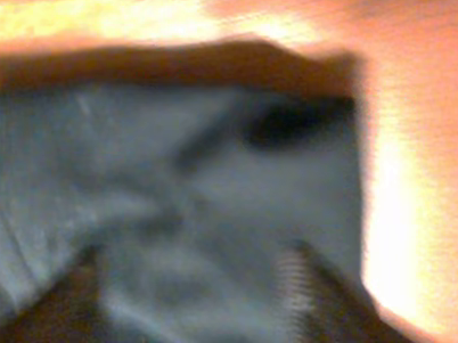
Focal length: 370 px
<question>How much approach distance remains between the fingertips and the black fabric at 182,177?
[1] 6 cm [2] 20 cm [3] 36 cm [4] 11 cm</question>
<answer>[1]</answer>
